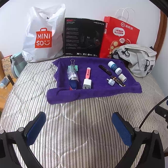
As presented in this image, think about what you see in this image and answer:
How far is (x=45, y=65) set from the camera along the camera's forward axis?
0.38 meters

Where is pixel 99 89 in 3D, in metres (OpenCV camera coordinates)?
(0.051, 0.017, 0.250)

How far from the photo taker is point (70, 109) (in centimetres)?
22.9

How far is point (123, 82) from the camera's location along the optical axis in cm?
33.9

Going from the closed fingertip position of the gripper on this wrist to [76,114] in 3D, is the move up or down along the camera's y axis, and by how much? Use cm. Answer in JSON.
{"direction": "down", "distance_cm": 4.4}

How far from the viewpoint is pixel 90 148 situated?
0.15 metres

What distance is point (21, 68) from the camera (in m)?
0.39

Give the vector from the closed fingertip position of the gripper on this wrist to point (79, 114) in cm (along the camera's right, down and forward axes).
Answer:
(-0.5, 4.5, 9.4)

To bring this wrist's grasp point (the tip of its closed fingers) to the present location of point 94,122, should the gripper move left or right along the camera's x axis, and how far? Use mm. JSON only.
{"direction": "right", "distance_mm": 41}

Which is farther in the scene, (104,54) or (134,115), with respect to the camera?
(104,54)

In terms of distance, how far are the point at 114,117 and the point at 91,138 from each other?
124mm

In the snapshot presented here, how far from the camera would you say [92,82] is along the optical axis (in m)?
0.31

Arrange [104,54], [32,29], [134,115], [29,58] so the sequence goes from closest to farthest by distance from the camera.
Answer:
1. [134,115]
2. [32,29]
3. [29,58]
4. [104,54]

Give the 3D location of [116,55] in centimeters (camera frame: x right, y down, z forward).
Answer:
(20.6, -17.7, 44.2)

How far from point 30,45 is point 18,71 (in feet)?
0.66

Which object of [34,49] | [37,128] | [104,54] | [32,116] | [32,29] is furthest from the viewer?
[104,54]

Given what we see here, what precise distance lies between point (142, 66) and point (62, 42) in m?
0.47

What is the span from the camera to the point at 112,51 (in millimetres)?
421

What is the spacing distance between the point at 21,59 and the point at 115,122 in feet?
1.81

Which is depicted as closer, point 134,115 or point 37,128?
point 37,128

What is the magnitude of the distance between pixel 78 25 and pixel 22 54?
364mm

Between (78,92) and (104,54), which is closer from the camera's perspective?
(78,92)

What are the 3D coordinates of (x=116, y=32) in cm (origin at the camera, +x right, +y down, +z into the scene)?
(18.3, -28.0, 34.1)

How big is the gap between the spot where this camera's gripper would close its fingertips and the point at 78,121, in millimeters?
100

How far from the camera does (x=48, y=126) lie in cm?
18.0

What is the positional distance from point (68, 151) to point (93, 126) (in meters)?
0.10

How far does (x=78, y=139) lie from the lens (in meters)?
0.17
